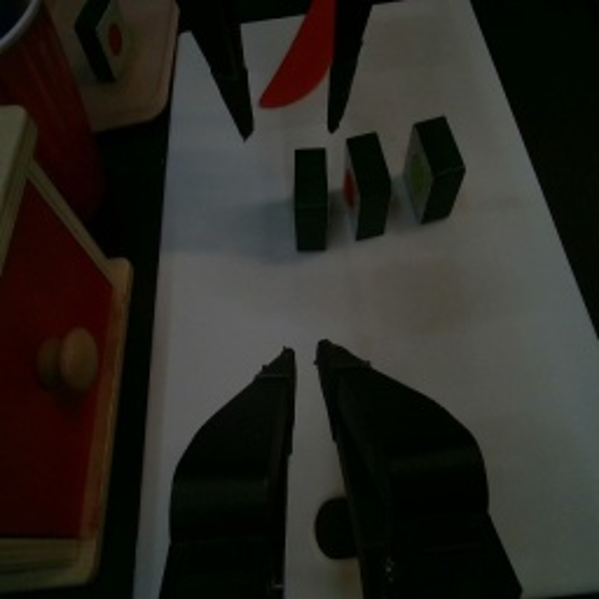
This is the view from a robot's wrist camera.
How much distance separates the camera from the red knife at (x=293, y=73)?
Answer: 0.286 m.
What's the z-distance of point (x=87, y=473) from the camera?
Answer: 0.183 m.
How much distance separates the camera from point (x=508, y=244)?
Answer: 0.221 m.
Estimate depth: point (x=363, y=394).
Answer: 0.097 m.
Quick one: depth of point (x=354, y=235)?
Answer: 0.228 m.
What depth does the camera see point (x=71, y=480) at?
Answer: 0.171 m.
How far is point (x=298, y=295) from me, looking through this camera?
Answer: 0.220 m.
